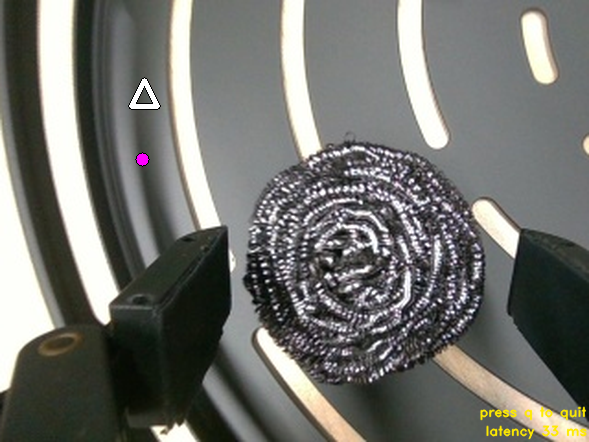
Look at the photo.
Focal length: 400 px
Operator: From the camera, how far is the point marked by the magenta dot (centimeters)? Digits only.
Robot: 14.3
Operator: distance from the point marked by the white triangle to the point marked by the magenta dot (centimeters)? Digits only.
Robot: 2.4
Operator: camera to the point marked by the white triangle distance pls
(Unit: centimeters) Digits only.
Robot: 14.5
